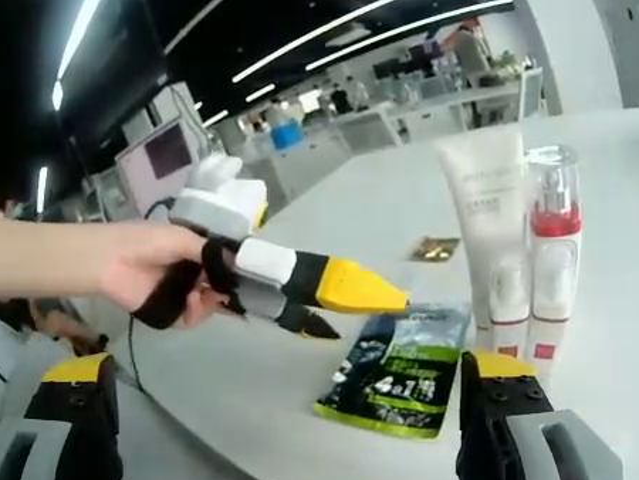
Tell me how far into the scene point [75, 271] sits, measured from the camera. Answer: 0.157 m
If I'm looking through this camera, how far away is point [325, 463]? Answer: 0.192 m
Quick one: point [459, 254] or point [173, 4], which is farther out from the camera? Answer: Point [173, 4]
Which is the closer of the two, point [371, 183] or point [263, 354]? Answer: Point [263, 354]
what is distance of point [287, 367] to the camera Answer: 0.316 m
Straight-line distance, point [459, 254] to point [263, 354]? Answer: 0.289 m
